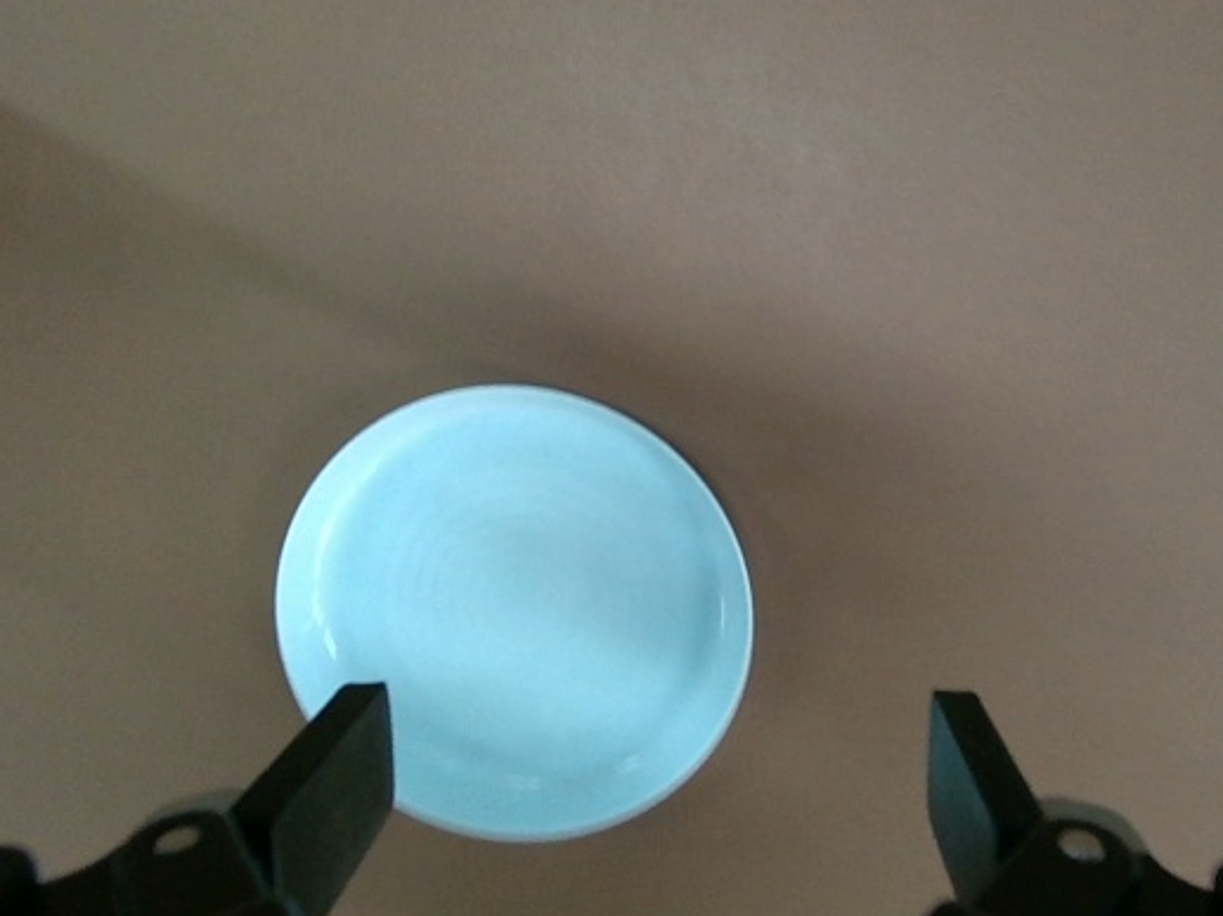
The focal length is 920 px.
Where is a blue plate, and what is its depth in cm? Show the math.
Location: (505, 555)
Endpoints: (350, 442), (684, 777)
Span in pixels = √((684 − 350)² + (777 − 442)²) = 473 px
Real span ≈ 18.7 cm
Distance from the camera = focal length × real span / span in pixels = 920 × 18.7 / 473 = 36.4 cm
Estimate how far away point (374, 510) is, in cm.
36.0
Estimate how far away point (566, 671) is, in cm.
37.2
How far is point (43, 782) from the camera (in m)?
0.386
